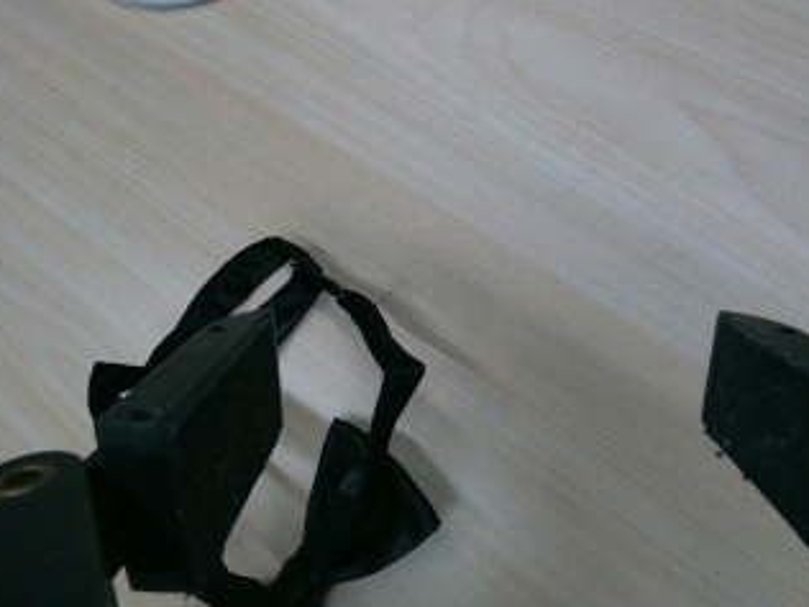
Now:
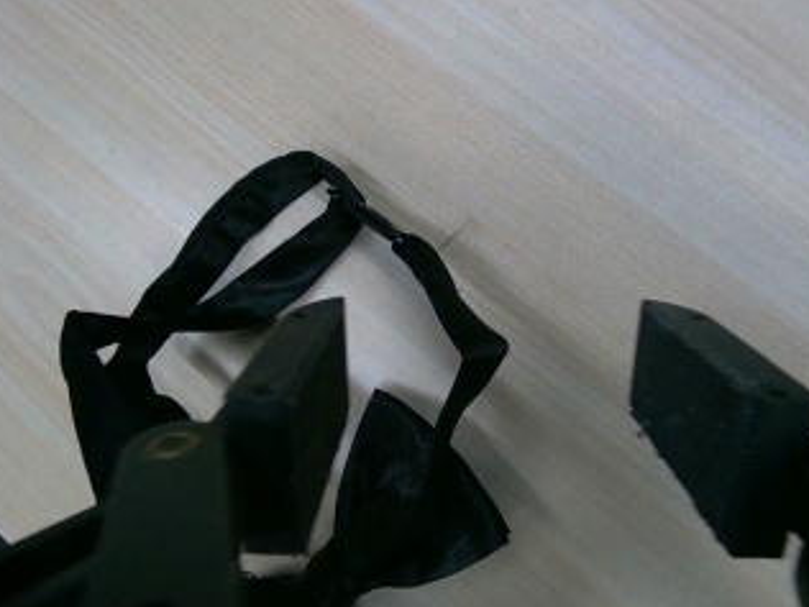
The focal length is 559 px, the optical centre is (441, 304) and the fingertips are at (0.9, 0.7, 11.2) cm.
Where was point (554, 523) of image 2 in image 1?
[483, 520]
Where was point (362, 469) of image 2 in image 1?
[326, 484]
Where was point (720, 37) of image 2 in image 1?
[578, 133]
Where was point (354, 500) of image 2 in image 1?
[319, 508]
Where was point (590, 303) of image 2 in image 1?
[498, 337]
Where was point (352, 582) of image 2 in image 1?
[316, 575]
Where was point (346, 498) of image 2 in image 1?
[314, 507]
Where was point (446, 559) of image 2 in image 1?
[392, 549]
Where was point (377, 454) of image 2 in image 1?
[337, 469]
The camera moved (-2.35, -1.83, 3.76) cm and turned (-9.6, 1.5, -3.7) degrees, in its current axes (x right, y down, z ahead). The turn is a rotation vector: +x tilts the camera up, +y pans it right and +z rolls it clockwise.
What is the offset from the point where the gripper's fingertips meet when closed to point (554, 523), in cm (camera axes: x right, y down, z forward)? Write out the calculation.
In image 1: (483, 520)
Lens distortion: small
With the camera's turn undone = (483, 520) rotated by (9.6, -1.5, 3.7) degrees = (456, 419)
Disparity in y = 419 - 523 = -104 px
Pixels from centre = 419 - 304 = 115 px
Depth = (focal length · move down - pixels from centre · move ahead) / disparity = (559 · (-1.83) - 115 · 3.76) / (-104) = (-1022.97 - 432.4) / (-104) = -1455.37 / (-104) = 14.0 cm
Right of the camera = (x - centre x) · depth / focal length = (554 - 441) · 14.0 / 559 = 2.8 cm
Down from the camera = (y - centre y) · depth / focal length = (523 - 304) · 14.0 / 559 = 5.5 cm
From the fingertips = (right, down, depth) - fingertips = (2.8, 5.5, 14.0) - (0.9, 0.7, 11.2) = (1.9, 4.8, 2.8) cm
Would the fingertips close on that exact spot? no
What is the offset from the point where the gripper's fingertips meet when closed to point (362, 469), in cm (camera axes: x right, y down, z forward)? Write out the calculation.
In image 1: (326, 484)
Lens distortion: small
With the camera's turn undone = (326, 484) rotated by (9.6, -1.5, 3.7) degrees = (307, 378)
Disparity in y = 378 - 469 = -91 px
Pixels from centre = 378 - 304 = 74 px
Depth = (focal length · move down - pixels from centre · move ahead) / disparity = (559 · (-1.83) - 74 · 3.76) / (-91) = (-1022.97 - 278.24) / (-91) = -1301.21 / (-91) = 14.3 cm
Right of the camera = (x - centre x) · depth / focal length = (362 - 441) · 14.3 / 559 = -2.0 cm
Down from the camera = (y - centre y) · depth / focal length = (469 - 304) · 14.3 / 559 = 4.2 cm
From the fingertips = (right, down, depth) - fingertips = (-2.0, 4.2, 14.3) - (0.9, 0.7, 11.2) = (-2.9, 3.5, 3.1) cm
Would the fingertips close on that exact spot? no
